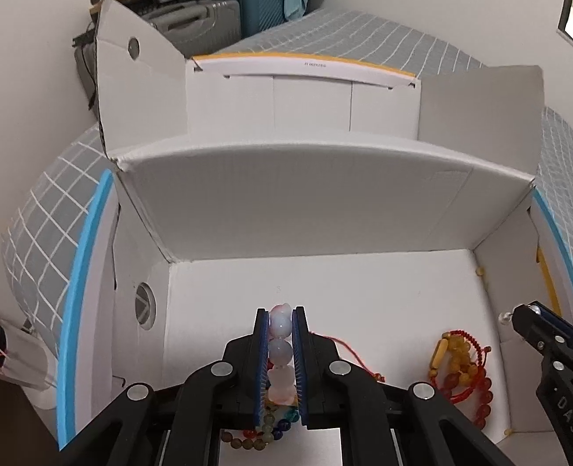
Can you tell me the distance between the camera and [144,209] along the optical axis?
0.542 ft

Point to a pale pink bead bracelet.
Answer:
(281, 330)

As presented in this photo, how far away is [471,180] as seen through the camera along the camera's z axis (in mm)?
169

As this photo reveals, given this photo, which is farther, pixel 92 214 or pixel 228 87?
pixel 228 87

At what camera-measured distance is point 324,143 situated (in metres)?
0.144

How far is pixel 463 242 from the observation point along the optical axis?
247 millimetres

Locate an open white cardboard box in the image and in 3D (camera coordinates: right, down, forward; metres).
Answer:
(325,273), at (0.034, 0.035, 0.233)

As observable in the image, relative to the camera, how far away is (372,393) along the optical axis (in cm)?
5.9

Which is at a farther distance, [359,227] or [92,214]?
[359,227]

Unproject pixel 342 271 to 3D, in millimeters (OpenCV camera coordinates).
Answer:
(51, 34, 236)

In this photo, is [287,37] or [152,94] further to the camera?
[287,37]

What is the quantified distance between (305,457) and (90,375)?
6.21 inches

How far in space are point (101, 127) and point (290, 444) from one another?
244 millimetres

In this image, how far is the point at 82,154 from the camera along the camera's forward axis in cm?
29.8

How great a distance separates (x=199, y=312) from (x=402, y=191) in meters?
0.182

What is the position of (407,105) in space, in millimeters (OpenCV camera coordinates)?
(185, -198, 354)

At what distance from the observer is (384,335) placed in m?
0.205

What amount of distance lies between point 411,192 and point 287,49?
61.4cm

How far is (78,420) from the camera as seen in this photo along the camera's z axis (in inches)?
2.53
